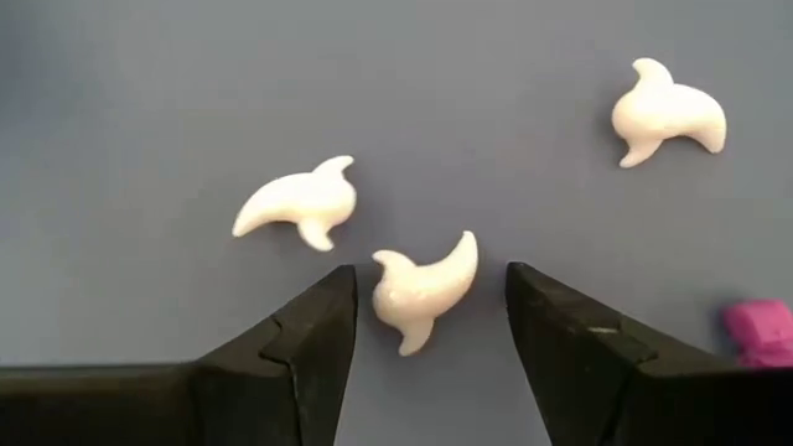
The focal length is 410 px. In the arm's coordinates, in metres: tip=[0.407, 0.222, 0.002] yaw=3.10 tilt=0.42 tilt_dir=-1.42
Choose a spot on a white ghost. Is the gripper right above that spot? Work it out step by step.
White ghost: pixel (421, 297)
Going straight down, the gripper lands at: (435, 291)
Error right in the picture ≈ -0.003 m
Error up in the picture ≈ -0.001 m
Picture right, in the arm's axes = (cos(yaw), sin(yaw)) = (cos(3.10), sin(3.10)) = (-0.999, 0.042)
Picture up, in the arm's axes = (-sin(yaw), cos(yaw)) = (-0.042, -0.999)
Move = error right × picture right + error up × picture up = -0.003 × (-0.999, 0.042) + (-0.001) × (-0.042, -0.999) = (0.003, 0.001) m
Target = tip + move = (0.407, 0.222) + (0.003, 0.001) = (0.410, 0.223) m
Length of the move = √(0.003² + 0.001²) = 0.003 m
Lined up (within 0.02 m)? 0.003 < 0.02, so yes
